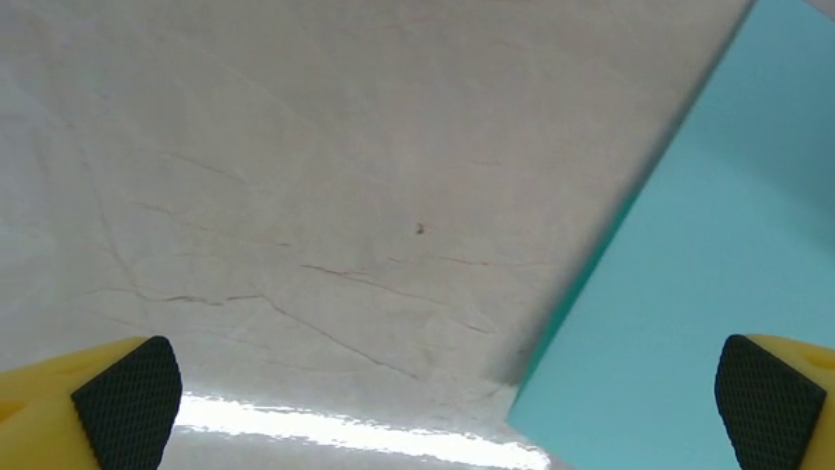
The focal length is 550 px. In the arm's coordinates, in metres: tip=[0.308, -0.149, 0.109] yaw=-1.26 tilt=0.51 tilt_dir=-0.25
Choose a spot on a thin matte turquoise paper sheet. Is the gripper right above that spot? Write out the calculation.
Thin matte turquoise paper sheet: pixel (730, 296)
Spot straight below the gripper: (363, 259)
Offset right in the picture ≈ 0.146 m
Offset up in the picture ≈ -0.025 m
Picture right, in the arm's axes = (cos(yaw), sin(yaw)) = (cos(-1.26), sin(-1.26)) = (0.306, -0.952)
Picture up, in the arm's axes = (-sin(yaw), cos(yaw)) = (0.952, 0.306)
Move = offset right × picture right + offset up × picture up = 0.146 × (0.306, -0.952) + (-0.025) × (0.952, 0.306) = (0.021, -0.147) m
New position = tip + move = (0.308, -0.149) + (0.021, -0.147) = (0.329, -0.296) m
Length of the move = √(0.021² + (-0.147)²) = 0.148 m
Lined up (within 0.02 m)? 0.148 ≥ 0.02, so no
